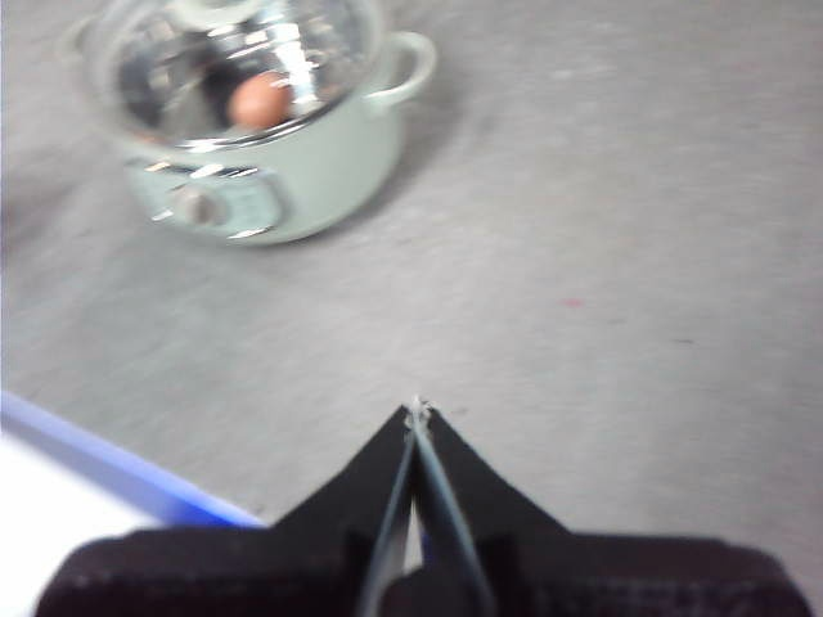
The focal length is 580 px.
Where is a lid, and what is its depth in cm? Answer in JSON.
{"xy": [167, 63], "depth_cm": 49.3}
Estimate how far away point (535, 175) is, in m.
0.54
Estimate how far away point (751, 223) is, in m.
0.50
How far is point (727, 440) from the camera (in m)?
0.42
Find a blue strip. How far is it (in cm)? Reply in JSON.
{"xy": [172, 500], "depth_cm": 42.0}
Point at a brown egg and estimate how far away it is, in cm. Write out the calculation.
Location: (259, 103)
Opposite edges: (233, 92), (288, 106)
Size in pixels = sqrt((288 - 233)^2 + (106 - 92)^2) = 57 px
True size: about 4.7 cm
Depth = focal length * true size / size in pixels = 580 * 4.7 / 57 = 47.8 cm
